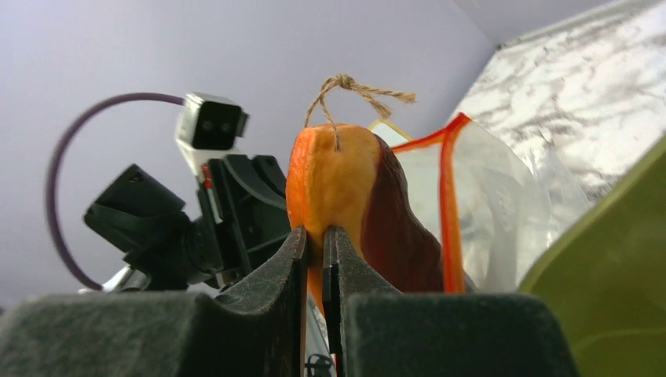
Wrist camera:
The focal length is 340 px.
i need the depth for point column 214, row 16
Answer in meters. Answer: 0.644 m, roughly.
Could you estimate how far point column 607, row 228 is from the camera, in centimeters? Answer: 17.7 cm, roughly.
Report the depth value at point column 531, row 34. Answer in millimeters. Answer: About 678 mm.
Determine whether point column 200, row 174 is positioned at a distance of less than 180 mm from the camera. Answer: nope
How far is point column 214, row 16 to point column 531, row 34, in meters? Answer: Straight line: 0.626 m.
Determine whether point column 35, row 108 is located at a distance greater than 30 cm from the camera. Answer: yep
